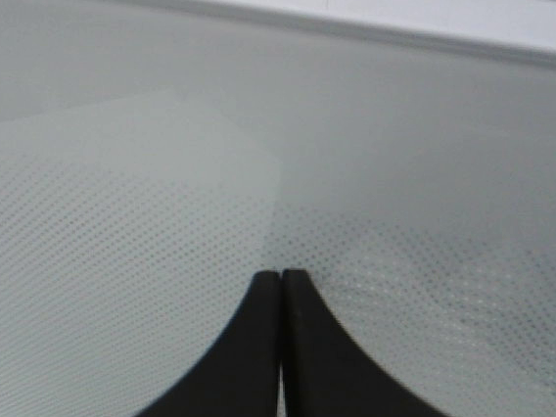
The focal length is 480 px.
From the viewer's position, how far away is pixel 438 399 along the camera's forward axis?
0.145m

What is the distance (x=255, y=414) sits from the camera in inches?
2.52

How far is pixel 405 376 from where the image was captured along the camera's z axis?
144 mm

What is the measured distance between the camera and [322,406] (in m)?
0.066

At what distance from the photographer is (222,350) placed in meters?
0.083

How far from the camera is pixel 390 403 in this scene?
0.067 meters

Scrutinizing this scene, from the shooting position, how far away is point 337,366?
7.8cm

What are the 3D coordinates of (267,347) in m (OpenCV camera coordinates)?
(-0.002, 0.024, 0.084)

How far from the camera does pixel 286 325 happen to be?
3.86 inches

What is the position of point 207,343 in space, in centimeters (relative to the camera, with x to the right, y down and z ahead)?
(-2.2, 4.1, 15.2)

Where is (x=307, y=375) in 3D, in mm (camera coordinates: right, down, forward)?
(5, 25, 75)

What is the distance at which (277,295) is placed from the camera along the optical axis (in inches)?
4.07
